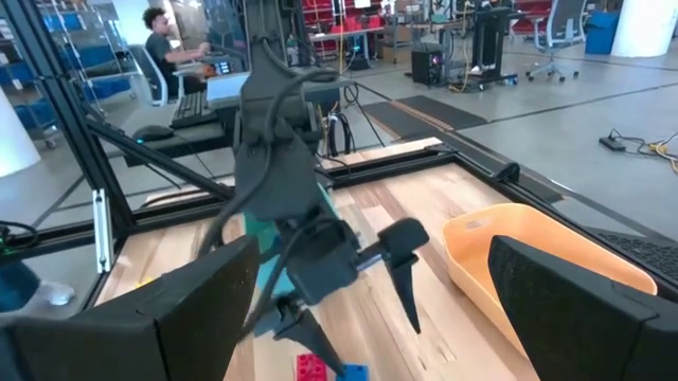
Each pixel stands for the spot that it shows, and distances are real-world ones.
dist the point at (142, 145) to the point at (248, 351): 444 mm
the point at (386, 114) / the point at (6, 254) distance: 3699 mm
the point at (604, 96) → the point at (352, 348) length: 4683 mm
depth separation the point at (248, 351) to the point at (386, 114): 3598 mm
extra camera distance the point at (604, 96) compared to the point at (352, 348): 3428 mm
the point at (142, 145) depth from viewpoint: 638 mm
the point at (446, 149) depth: 853 mm
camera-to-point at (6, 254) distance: 645 mm
